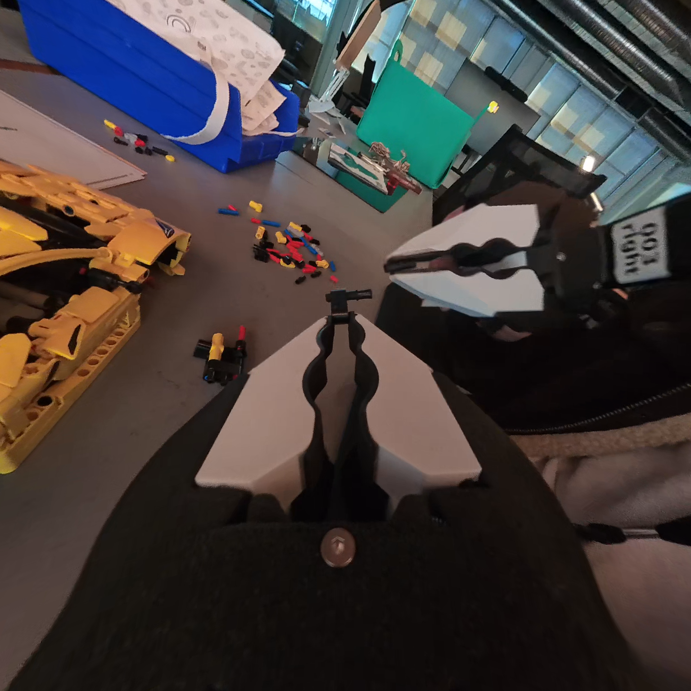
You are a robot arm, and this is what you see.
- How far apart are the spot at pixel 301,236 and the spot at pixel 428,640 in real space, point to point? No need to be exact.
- The distance of the spot at pixel 301,236 from the spot at pixel 428,640 is about 40 cm.
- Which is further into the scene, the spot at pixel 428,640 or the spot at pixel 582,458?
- Of the two, the spot at pixel 428,640 and the spot at pixel 582,458, the farther is the spot at pixel 582,458.
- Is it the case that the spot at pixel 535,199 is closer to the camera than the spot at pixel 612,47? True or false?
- True.
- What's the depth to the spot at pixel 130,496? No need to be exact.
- The distance between the camera and the spot at pixel 130,496 comes out to 6 cm.
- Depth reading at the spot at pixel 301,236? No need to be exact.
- From where the picture was taken, the spot at pixel 301,236 is about 39 cm away.
